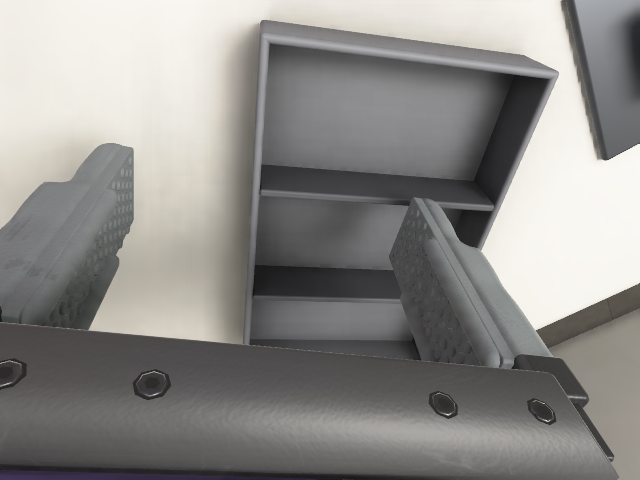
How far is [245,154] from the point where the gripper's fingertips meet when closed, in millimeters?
34

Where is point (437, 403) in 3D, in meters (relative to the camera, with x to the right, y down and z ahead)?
(0.018, 0.025, 0.066)

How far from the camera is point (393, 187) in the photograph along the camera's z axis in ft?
0.564

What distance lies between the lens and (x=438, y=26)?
0.153m

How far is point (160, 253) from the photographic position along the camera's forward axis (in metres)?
0.197

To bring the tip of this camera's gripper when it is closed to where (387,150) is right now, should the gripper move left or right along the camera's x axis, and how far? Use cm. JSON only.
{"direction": "right", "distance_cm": 4.4}

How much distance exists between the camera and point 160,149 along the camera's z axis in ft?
0.551

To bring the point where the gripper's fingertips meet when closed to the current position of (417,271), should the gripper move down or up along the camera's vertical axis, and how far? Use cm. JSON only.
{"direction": "down", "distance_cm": 2.2}

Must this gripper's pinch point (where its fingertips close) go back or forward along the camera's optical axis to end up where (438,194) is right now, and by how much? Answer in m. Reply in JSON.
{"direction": "forward", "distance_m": 0.020}

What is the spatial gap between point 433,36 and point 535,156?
74mm

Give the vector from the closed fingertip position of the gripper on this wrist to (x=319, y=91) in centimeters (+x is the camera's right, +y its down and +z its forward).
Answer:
(1.6, -4.4, 0.7)

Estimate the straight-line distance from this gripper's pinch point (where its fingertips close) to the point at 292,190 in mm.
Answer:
11

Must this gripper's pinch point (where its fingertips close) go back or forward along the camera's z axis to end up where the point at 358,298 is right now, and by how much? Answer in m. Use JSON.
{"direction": "forward", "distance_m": 0.041}

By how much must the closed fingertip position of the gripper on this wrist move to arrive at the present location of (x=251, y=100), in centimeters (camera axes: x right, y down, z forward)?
(-1.0, -4.1, 0.9)

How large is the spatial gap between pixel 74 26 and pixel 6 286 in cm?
10.4

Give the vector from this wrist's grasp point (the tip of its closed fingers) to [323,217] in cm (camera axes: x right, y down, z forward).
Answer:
(1.7, 0.1, 3.9)

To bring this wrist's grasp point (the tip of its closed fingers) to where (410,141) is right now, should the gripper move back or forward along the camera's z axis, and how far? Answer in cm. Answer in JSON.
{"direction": "forward", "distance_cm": 2.2}

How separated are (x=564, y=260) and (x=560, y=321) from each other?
1.548 meters

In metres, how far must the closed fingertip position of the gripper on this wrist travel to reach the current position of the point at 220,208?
0.044

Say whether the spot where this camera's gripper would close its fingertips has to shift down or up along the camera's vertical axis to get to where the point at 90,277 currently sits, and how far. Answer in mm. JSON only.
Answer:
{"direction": "down", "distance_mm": 21}
